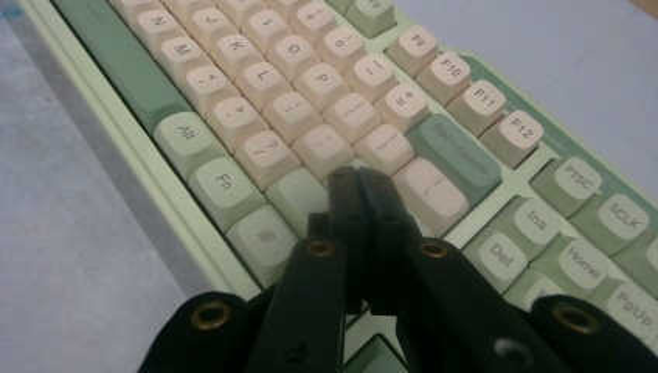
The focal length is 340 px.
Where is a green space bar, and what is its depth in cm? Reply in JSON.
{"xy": [149, 94], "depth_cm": 12.2}
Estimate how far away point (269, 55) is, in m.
0.143
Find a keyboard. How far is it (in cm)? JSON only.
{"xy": [250, 94], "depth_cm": 13.1}
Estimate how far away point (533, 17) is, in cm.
24.3
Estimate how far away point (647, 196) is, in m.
0.135
